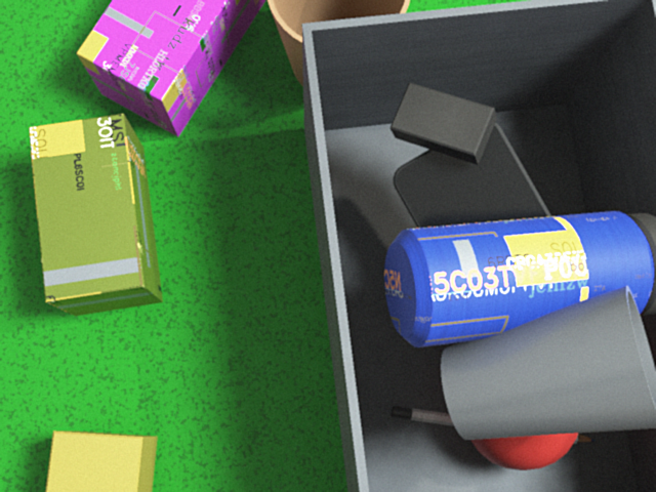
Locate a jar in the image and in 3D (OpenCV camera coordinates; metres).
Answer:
(514, 272), at (0.093, 0.013, 0.436)

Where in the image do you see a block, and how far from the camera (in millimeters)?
(444, 123), 500 millimeters

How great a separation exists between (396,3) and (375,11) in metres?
0.046

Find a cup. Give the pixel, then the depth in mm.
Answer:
(556, 374), 419 mm

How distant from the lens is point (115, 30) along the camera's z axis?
0.580 meters

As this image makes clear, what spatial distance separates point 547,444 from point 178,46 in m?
0.346

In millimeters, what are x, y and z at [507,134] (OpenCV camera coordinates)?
(133, -82, 644)

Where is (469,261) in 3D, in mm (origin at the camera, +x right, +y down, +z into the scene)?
(70, 8, 432)

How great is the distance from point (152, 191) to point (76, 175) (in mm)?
81

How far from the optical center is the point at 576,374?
1.359 feet

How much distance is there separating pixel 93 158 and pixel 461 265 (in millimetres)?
263

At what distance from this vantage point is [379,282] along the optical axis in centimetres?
61.9

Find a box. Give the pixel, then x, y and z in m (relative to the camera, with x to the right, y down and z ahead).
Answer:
(94,215), at (-0.148, -0.019, 0.555)

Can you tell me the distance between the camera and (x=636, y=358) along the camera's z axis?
40.1 centimetres

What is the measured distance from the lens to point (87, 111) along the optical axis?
0.645m

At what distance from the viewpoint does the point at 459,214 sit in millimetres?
521

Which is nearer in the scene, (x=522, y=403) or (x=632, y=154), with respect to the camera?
(x=522, y=403)

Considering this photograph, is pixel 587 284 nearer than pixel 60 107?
Yes

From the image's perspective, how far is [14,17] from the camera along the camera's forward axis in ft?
2.162

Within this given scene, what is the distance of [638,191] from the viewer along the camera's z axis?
535 millimetres

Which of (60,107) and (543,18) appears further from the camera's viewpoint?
(60,107)
